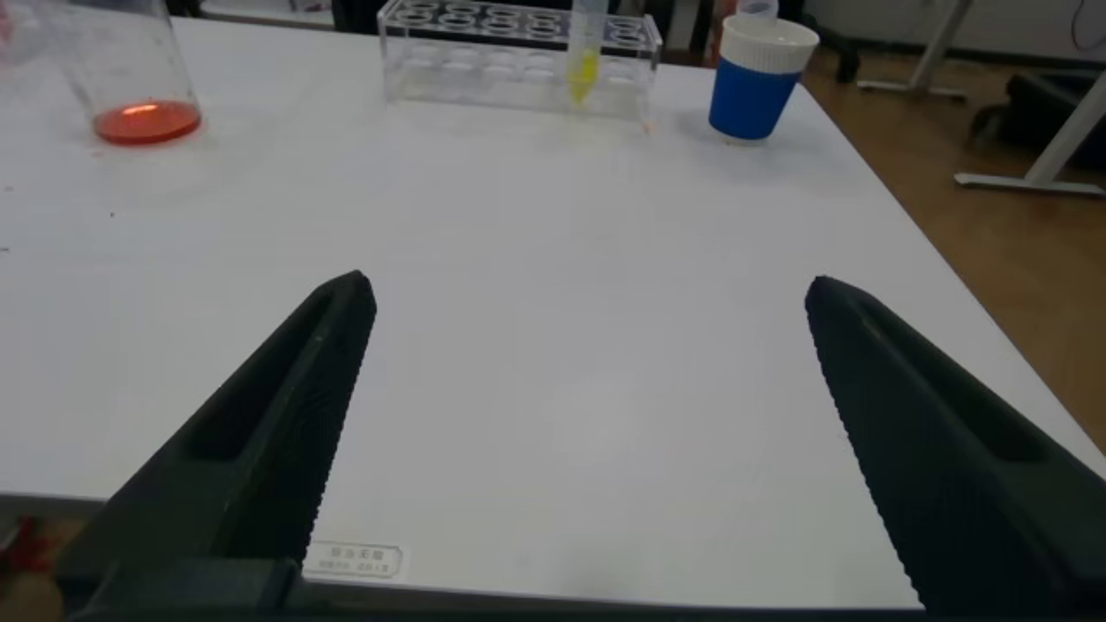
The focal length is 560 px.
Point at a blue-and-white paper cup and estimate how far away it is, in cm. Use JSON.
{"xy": [766, 49], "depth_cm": 43.6}
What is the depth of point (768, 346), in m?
0.315
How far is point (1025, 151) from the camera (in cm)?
235.5
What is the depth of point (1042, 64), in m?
3.328
